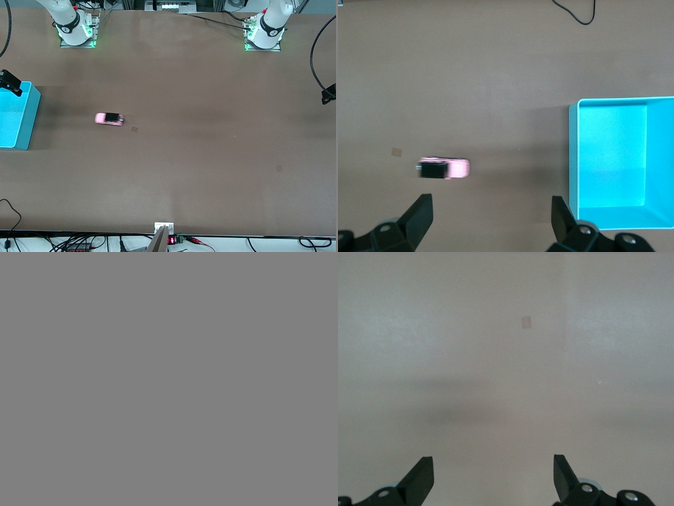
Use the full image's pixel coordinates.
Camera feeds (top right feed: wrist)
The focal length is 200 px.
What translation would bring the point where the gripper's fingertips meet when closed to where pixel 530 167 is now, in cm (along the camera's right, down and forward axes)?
(7.6, 5.6, 41.1)

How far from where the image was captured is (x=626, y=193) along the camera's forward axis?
573 mm

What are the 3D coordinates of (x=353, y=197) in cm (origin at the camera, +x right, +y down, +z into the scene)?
(-44.9, 20.7, 58.7)

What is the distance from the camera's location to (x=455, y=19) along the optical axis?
54.9 cm

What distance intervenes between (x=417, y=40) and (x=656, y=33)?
0.653m

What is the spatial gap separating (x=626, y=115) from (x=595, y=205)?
270 mm

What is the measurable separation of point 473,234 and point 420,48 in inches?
21.57

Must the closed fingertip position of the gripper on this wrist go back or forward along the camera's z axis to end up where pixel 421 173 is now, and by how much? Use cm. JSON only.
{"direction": "forward", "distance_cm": 34.4}

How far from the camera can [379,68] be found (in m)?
0.561

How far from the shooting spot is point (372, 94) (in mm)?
566

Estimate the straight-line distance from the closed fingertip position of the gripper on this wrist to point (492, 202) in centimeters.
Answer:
44.9

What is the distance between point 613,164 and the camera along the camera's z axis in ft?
1.865

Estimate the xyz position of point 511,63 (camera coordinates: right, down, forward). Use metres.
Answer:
(0.013, -0.173, 0.556)

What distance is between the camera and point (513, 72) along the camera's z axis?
0.558 m

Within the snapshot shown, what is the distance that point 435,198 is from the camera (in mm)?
584

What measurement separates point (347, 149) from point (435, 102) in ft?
0.962

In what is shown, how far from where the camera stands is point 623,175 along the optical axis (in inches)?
22.44

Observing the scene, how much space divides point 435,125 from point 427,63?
0.576ft

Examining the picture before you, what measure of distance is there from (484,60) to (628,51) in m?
0.396

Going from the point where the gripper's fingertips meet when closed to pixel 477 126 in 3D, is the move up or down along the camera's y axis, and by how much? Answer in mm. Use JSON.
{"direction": "up", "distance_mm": 60}

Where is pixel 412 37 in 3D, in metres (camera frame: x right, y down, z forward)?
(-0.261, -0.247, 0.554)

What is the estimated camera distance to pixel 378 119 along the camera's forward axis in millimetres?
571
